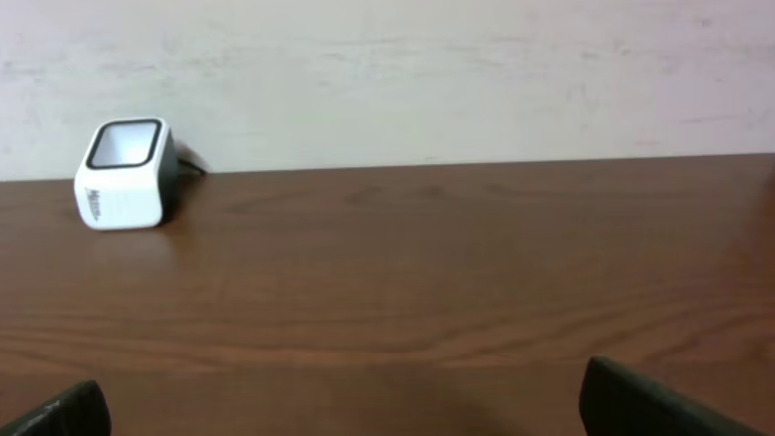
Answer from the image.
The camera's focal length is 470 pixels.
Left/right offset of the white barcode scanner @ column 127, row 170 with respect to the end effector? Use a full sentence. The lateral move that lines the hand up with the white barcode scanner @ column 127, row 170 is 211 mm left.
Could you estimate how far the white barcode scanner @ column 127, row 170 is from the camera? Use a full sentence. The camera sees the white barcode scanner @ column 127, row 170 at a depth of 473 mm.
